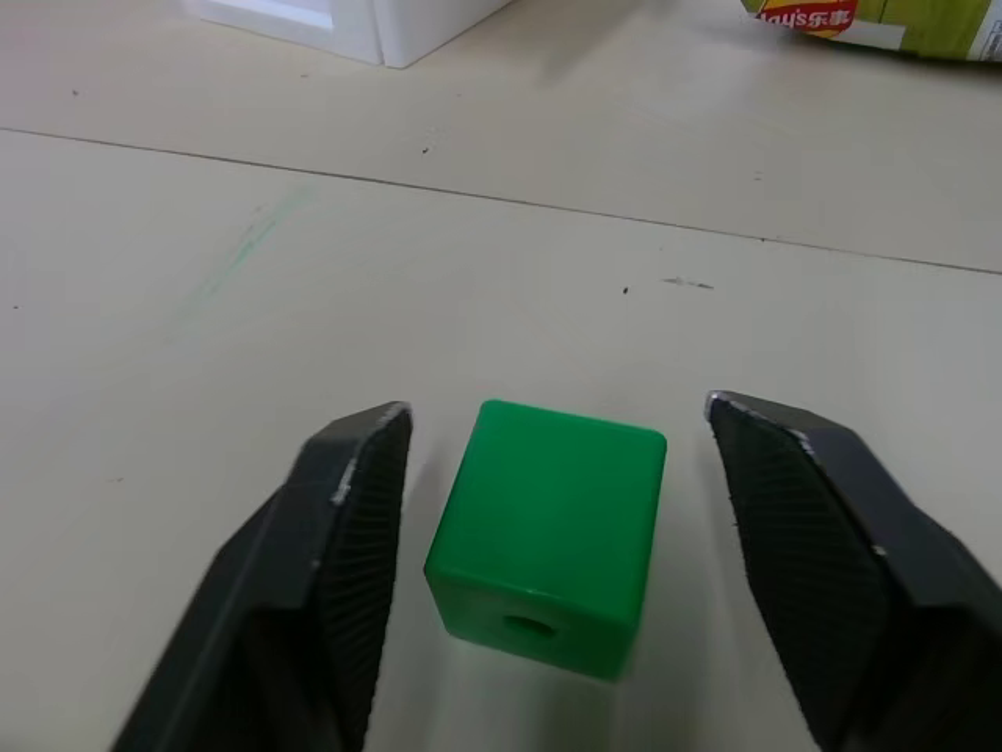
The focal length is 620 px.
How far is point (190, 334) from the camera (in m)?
0.150
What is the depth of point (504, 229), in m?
0.171
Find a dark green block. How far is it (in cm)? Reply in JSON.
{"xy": [550, 535], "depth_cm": 8.3}
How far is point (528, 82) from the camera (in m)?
0.238
